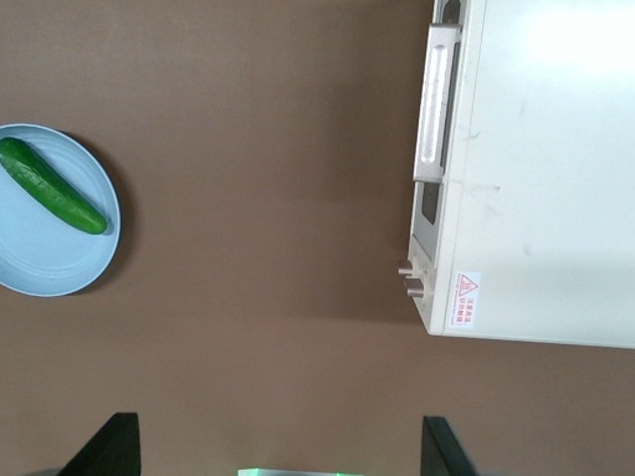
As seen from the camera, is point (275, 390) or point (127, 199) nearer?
point (127, 199)

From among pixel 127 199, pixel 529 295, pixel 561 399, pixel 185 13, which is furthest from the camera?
pixel 561 399

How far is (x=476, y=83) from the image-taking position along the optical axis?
15.72 inches

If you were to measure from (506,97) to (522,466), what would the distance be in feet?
1.916

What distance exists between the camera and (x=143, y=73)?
0.600 metres

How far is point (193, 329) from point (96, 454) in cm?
58.3

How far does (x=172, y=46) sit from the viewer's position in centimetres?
59.2

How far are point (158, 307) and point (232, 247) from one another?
0.139 m

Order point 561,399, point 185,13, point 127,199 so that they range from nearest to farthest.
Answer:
point 185,13 < point 127,199 < point 561,399

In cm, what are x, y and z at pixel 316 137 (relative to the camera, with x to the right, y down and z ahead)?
(-0.1, -12.8, 61.4)

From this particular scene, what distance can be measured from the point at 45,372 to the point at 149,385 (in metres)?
0.155

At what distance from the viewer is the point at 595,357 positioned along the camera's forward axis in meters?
0.672

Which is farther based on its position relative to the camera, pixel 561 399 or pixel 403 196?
pixel 561 399

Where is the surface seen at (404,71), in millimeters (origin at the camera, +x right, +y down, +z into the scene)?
(107, -205, 593)

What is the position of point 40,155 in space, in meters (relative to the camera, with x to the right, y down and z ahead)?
(-0.353, -0.105, 0.611)

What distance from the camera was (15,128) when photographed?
595 millimetres

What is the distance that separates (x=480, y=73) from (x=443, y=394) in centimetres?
47.1

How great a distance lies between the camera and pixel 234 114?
1.998 ft

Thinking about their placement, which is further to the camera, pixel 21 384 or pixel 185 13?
pixel 21 384

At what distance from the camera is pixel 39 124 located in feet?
2.016

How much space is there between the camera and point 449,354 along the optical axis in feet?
2.221

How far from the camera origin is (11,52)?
0.597 m

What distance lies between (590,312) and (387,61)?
36.5 cm
